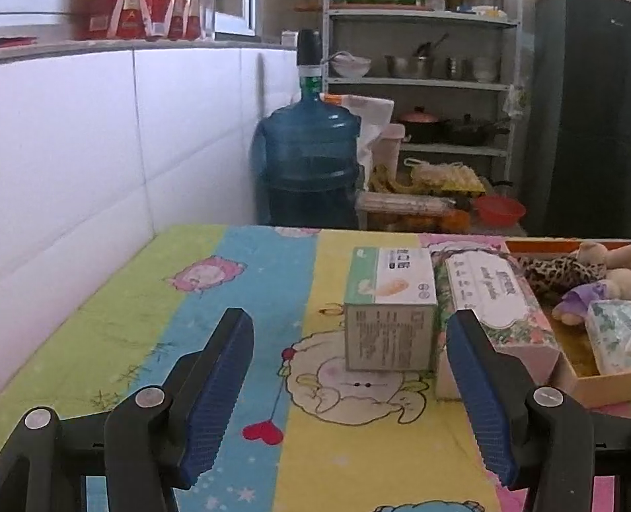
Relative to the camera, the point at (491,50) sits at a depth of 1931 mm.
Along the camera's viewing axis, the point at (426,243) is 494 mm out.
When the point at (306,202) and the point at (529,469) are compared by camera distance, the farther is the point at (306,202).
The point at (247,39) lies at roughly 1035 mm from the camera.
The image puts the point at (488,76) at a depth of 1935 mm.
